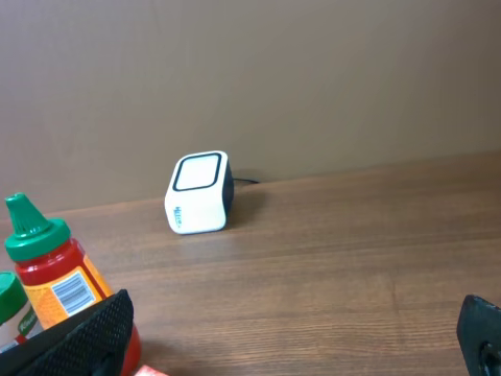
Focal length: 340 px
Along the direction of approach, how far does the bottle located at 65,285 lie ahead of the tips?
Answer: 12.7 centimeters
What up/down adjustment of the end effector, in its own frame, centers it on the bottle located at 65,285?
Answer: 10.3 centimeters down
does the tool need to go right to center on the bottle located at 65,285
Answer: no
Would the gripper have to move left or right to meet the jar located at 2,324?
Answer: left
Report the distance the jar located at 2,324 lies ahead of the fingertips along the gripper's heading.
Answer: 14.2 centimeters
